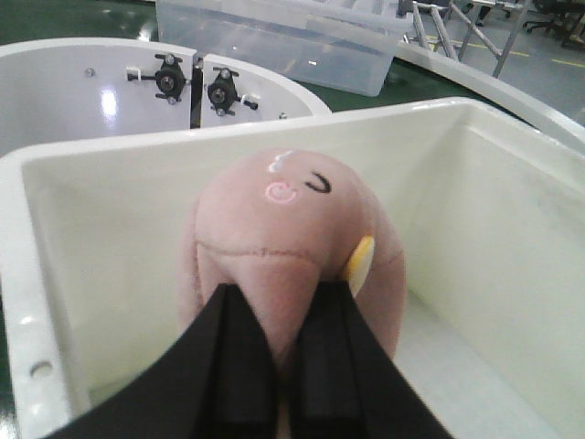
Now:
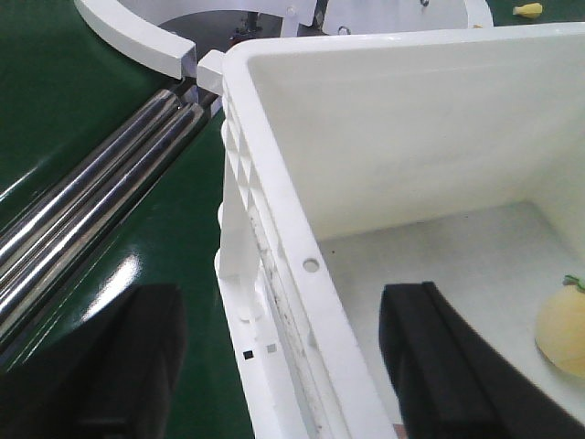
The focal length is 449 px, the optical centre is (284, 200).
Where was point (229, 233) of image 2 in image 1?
hidden
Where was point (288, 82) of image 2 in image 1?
[83, 183]
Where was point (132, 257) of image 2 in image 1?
out of view
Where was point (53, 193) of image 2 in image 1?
out of view
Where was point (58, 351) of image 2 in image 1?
on the gripper
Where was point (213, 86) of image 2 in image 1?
hidden
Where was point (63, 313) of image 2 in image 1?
out of view
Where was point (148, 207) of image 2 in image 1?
out of view
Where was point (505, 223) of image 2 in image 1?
hidden
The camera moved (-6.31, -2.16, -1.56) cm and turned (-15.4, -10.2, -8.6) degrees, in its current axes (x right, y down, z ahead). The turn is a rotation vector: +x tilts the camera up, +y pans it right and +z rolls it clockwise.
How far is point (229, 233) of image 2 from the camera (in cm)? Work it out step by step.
Match in image 1: hidden, so can't triangulate
Depth by eye ≈ 34.8 cm
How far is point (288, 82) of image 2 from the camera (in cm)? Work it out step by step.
Match in image 1: (83, 183)
Lens distortion: small
With the camera's turn undone = (83, 183) rotated by (15.4, 10.2, 8.6) degrees = (178, 38)
Shift in x = 178 − 288 = -110 px
Pixels from centre = 178 − 284 = -106 px
Depth = (focal length × move right − pixels from centre × move ahead) / shift = (449 × (-6.31) − (-106) × (-1.56)) / (-110) = (-2833.19 − 165.36) / (-110) = -2998.55 / (-110) = 27.3 cm
